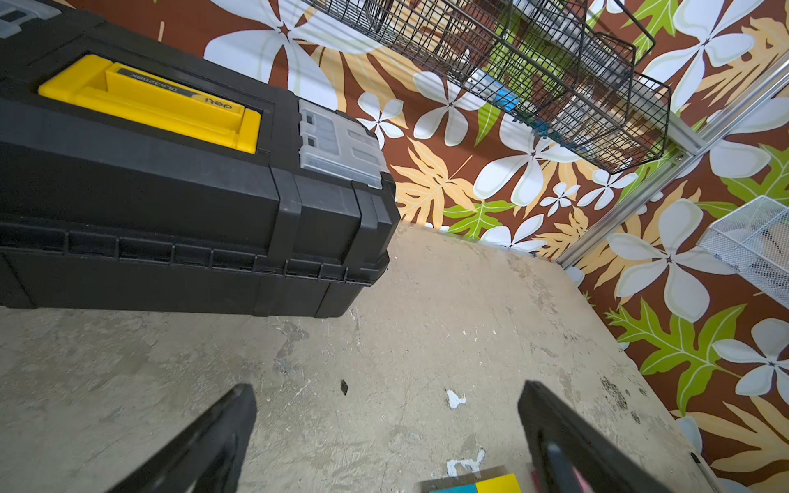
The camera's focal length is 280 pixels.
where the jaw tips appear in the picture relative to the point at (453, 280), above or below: below
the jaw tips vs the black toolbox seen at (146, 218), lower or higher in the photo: lower
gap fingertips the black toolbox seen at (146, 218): 0.215 m
